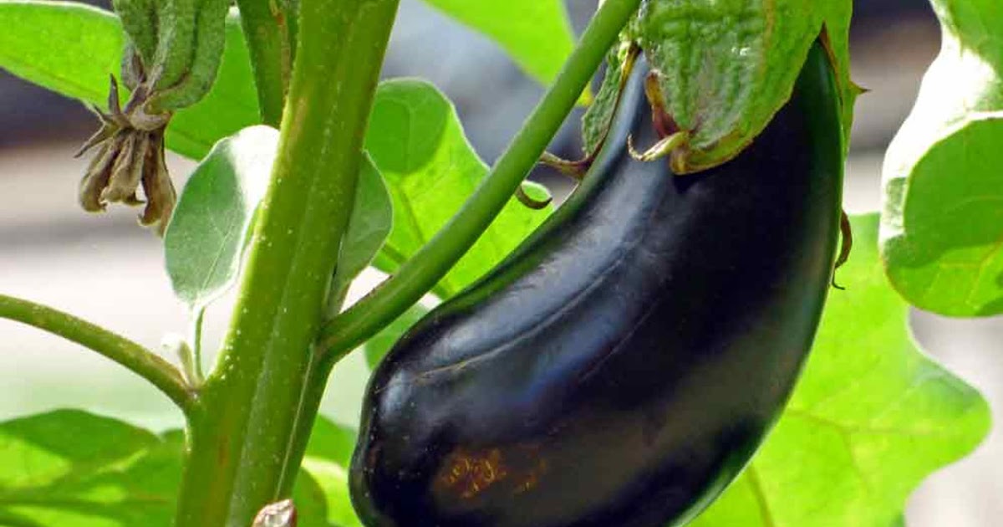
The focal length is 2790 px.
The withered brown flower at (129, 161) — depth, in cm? 66.4 cm
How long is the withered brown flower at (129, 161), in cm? 3.6 cm
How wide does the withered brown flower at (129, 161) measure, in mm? 21 mm
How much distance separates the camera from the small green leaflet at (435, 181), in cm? 76.8 cm
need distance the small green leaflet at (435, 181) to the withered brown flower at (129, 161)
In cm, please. 12.6 cm
